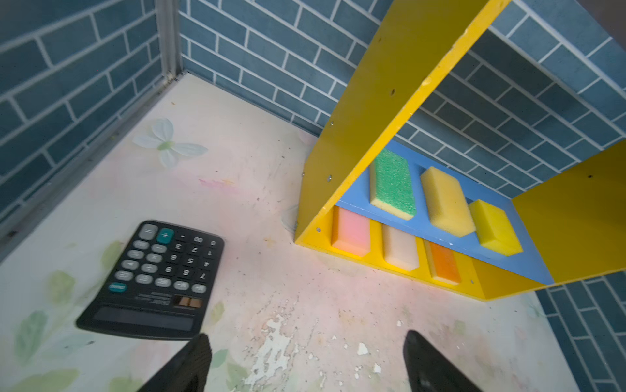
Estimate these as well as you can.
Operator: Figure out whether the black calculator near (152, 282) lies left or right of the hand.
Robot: left
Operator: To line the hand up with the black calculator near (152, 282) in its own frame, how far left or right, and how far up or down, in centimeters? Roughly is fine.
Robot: 19 cm to the left and 11 cm down
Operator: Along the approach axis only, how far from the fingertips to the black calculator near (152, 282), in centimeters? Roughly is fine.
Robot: around 15 cm
